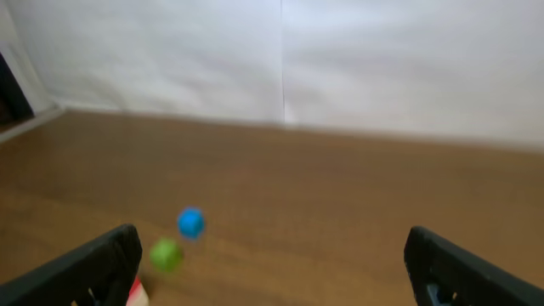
The approach-axis offset between the TCP and the green cube located at x=165, y=254 is 6.5 inches.
To bring the jaws onto the green cube located at x=165, y=254 vertically in the wrist view, the gripper should travel 7.6 inches down.
Ignoring sideways offset, the small blue cube located at x=189, y=219 is ahead of the fingertips along the approach axis by 8.9 inches.
Taken left-right from the claw, the small blue cube located at x=189, y=219 is located 4.6 inches left.
Aligning the TCP with the green cube located at x=165, y=254 requires a shift to the left.
